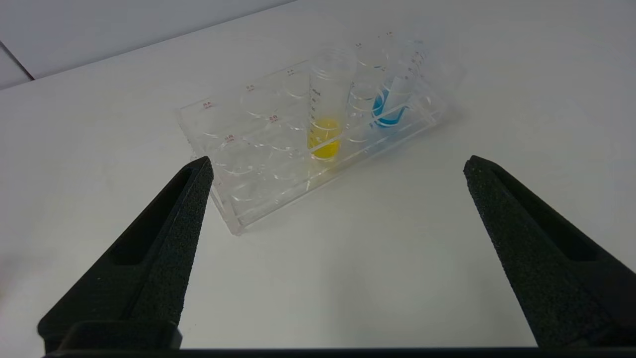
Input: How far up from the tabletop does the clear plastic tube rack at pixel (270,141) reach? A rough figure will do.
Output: 0.12 m
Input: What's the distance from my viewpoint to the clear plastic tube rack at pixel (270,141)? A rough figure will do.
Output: 0.31 m
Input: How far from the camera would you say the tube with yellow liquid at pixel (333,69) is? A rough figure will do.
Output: 0.20 m
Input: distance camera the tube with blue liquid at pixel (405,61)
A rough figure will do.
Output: 0.24 m
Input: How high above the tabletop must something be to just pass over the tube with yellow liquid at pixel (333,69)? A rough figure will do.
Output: 0.12 m
